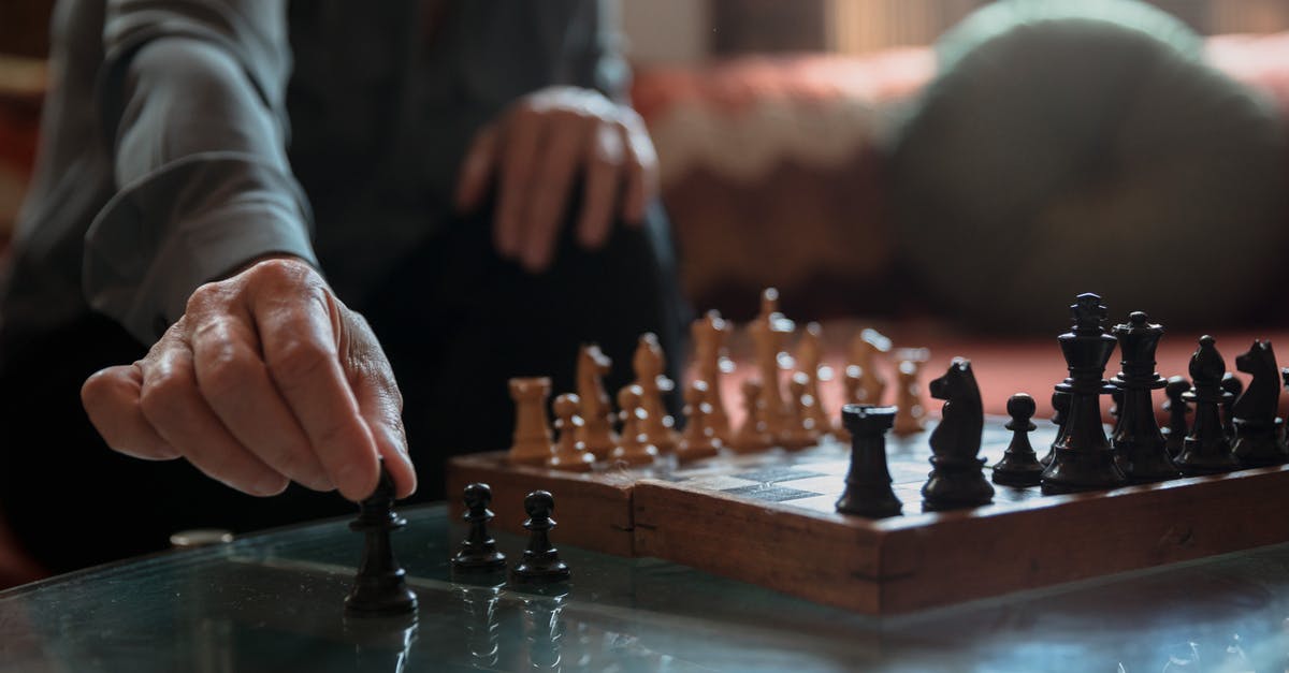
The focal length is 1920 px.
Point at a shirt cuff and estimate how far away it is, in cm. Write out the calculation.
Pixel: (188, 236)
Edges: (85, 288), (294, 181)
Size in the image = sqrt((294 - 85)^2 + (288 - 181)^2) = 235 px
Actual size ≈ 11.5 cm
Distance = focal length * actual size / size in the image = 1920 * 11.5 / 235 = 94.0 cm
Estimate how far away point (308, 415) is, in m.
0.73
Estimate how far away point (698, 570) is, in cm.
80.4
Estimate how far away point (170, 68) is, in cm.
101.7
